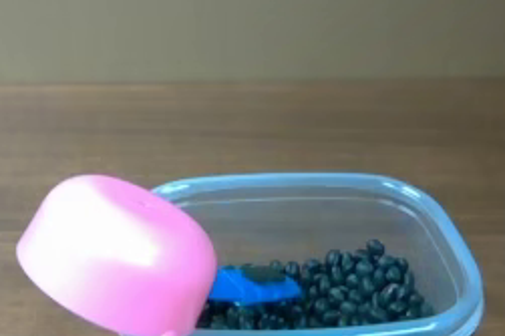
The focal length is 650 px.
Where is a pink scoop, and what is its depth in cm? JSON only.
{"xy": [117, 258], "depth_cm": 21.7}
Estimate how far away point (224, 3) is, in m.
0.611
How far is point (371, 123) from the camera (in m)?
0.562
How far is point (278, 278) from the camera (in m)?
0.320
